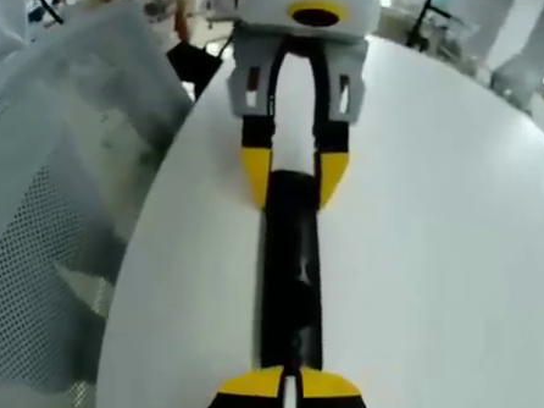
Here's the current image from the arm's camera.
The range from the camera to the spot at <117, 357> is 13 cm.
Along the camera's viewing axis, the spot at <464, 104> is 40 cm out.
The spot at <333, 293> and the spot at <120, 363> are 16 cm apart.
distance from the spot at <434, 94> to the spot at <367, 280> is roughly 41 cm
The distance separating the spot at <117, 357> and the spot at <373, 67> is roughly 53 cm.
